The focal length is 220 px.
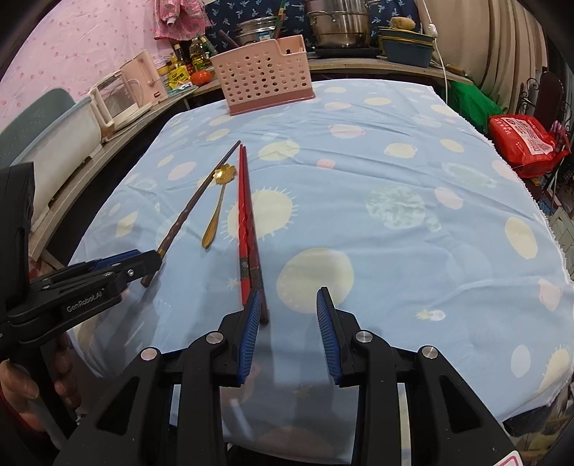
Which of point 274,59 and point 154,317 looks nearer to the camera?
point 154,317

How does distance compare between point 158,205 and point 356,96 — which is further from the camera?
point 356,96

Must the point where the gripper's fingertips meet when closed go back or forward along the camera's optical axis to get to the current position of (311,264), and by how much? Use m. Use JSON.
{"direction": "forward", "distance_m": 0.023}

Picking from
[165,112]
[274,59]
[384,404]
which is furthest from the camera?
[165,112]

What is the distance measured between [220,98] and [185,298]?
0.86 m

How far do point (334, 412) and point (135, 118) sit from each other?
2.742ft

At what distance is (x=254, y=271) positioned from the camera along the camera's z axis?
0.15m

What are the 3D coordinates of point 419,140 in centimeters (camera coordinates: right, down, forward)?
(16.6, -12.8, 22.6)

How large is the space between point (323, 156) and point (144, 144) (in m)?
0.73

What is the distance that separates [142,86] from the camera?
537 mm

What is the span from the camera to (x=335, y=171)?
0.691 feet

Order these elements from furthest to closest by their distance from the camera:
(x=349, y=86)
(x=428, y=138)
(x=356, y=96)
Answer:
(x=349, y=86) → (x=356, y=96) → (x=428, y=138)

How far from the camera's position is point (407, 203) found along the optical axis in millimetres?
168

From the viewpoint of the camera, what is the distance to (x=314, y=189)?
20.0 centimetres

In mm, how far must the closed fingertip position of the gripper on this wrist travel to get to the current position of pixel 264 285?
27

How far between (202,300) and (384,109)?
0.37 meters

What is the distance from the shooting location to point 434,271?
128 millimetres

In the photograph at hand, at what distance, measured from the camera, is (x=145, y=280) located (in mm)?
169

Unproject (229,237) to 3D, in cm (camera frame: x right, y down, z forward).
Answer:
(-5.0, -0.3, 18.4)

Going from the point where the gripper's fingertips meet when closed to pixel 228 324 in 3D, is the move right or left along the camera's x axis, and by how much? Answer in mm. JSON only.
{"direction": "left", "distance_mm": 27}

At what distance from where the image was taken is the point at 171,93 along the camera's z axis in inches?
26.64

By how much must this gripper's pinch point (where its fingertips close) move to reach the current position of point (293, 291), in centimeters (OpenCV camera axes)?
(0.2, -0.3, 1.3)

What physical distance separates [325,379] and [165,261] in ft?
0.55

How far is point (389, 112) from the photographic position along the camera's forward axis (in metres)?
0.29

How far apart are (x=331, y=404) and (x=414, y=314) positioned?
0.07 meters

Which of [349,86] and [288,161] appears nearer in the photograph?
[288,161]

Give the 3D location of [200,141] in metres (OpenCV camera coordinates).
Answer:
(-0.159, -0.182, 0.352)
